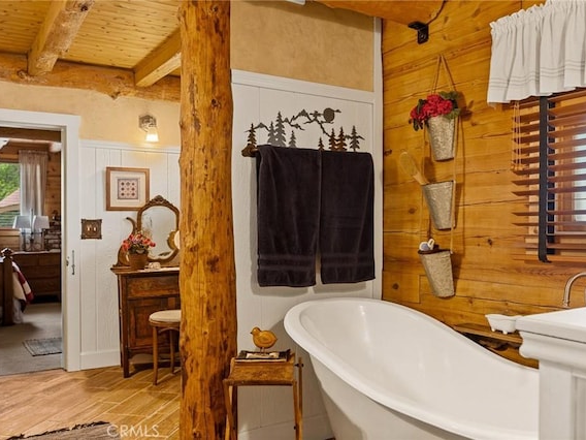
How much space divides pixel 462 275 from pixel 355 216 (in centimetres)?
70

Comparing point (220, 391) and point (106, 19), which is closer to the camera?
point (220, 391)

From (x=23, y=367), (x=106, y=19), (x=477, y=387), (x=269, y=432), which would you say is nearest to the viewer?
(x=477, y=387)

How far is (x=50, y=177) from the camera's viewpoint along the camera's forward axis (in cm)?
891

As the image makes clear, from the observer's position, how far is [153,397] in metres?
3.87

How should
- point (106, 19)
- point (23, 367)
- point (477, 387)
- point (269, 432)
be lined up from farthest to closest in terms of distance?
point (23, 367) → point (106, 19) → point (269, 432) → point (477, 387)

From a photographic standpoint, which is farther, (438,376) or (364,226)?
(364,226)

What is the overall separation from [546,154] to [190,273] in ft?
5.75

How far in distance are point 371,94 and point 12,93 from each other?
3050 mm

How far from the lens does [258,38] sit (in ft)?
9.84

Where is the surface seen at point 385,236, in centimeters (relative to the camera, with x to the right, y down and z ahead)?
(60, 10, 340)

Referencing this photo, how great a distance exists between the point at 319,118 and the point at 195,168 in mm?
967

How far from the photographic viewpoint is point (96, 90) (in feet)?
15.6

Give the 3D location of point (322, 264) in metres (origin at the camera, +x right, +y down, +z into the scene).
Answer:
(0.17, 0.26, 3.06)

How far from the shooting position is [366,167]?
3.18 metres

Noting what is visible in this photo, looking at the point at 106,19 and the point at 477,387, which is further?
the point at 106,19

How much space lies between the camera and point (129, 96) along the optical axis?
4.93 metres

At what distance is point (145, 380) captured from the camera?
429cm

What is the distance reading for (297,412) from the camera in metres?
2.48

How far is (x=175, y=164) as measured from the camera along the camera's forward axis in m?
5.18

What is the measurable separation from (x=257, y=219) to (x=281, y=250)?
0.70ft

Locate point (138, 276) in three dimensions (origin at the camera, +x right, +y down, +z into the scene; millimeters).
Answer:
(-1306, 476, 4465)

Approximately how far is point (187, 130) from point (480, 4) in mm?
1684
